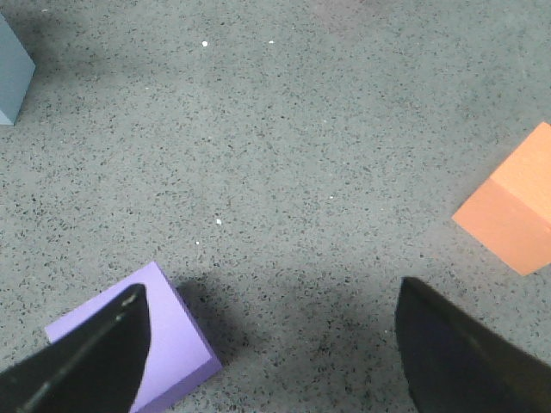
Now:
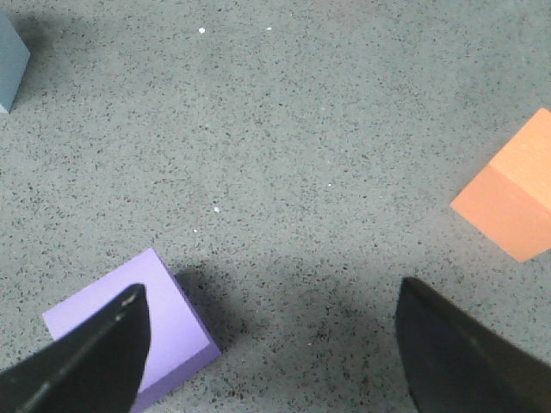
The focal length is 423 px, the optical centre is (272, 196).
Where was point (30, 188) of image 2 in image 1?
[33, 200]
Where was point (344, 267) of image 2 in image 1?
[346, 280]
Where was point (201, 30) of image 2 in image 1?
[205, 43]
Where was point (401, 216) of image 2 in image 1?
[403, 229]
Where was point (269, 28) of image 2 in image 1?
[271, 42]
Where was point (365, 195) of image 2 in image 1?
[367, 208]
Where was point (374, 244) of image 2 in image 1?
[376, 257]
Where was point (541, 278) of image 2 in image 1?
[544, 292]
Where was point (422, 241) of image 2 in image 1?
[424, 254]
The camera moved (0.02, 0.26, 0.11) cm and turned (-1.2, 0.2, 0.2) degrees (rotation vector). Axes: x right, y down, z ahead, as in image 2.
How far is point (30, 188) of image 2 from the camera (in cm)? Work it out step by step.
Same point in image 1: (33, 200)
Lens distortion: small
With the camera's turn undone = (33, 200) rotated by (1.2, -0.2, -0.2) degrees = (31, 192)
Disparity in y = 192 - 188 = 4 px, too small to triangulate
Estimated depth ≈ 30.3 cm
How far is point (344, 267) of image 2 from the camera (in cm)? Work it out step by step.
Same point in image 1: (346, 280)
Lens distortion: small
With the camera's turn undone = (346, 280) rotated by (1.2, -0.2, -0.2) degrees = (344, 271)
Disparity in y = 271 - 267 = 4 px, too small to triangulate
Estimated depth ≈ 28.6 cm
